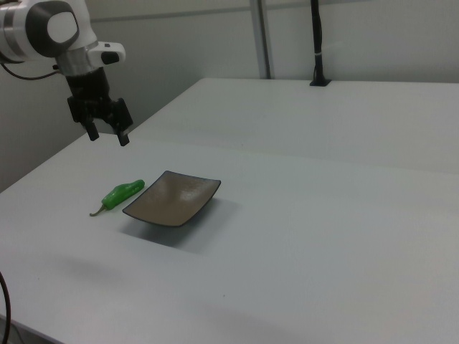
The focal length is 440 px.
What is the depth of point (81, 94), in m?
0.858
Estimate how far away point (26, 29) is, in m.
0.692
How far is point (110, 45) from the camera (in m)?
0.859
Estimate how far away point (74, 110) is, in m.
0.940
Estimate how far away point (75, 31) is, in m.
0.761
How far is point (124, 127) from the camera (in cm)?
88.7
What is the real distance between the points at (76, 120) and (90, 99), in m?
0.112
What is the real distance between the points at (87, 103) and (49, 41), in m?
0.205
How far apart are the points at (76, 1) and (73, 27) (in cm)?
5.9
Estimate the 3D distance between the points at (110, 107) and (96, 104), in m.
0.027
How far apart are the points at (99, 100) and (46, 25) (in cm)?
20.2
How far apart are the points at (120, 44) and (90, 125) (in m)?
0.195
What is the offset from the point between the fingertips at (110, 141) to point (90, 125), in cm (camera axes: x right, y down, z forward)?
-4.3, -3.7, 0.2
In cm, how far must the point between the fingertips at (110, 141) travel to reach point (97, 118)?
6.4
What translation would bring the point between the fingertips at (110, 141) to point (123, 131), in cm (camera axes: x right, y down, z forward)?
4.2, -1.8, -4.7
